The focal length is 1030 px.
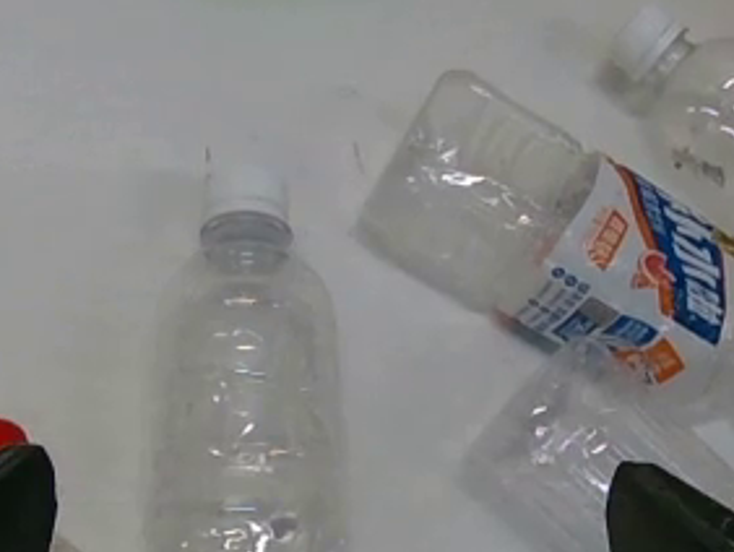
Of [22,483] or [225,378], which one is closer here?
[22,483]

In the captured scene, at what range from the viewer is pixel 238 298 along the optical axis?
1.256 ft

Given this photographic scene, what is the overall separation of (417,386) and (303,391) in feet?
0.153

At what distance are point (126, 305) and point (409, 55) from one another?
0.181m

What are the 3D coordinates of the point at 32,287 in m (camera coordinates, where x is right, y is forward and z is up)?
(-0.119, 0.365, -0.005)

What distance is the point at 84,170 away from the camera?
0.392 metres

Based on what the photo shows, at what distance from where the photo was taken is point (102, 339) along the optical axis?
36.5 centimetres

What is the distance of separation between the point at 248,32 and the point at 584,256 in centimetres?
17.8

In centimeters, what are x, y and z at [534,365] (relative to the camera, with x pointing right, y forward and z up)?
(6.9, 41.7, -3.7)

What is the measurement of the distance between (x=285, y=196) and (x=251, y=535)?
0.119 meters

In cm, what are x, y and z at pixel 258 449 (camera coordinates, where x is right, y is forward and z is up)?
(-3.9, 36.4, -6.2)

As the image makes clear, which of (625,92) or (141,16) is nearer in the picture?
(141,16)

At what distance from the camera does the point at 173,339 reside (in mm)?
374

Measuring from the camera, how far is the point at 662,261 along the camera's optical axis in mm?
377

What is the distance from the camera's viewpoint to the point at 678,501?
0.119 meters

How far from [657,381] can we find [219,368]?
16.8cm

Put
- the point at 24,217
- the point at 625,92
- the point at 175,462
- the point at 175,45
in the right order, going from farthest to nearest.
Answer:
the point at 625,92, the point at 175,45, the point at 24,217, the point at 175,462

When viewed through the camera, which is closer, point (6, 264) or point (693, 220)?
point (6, 264)

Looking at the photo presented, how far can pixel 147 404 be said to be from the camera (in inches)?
14.14

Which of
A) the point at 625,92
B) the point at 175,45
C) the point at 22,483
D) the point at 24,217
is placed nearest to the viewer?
the point at 22,483

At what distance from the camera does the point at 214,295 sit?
0.382m

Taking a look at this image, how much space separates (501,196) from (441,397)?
0.266 ft

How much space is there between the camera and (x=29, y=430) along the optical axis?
34.2 centimetres
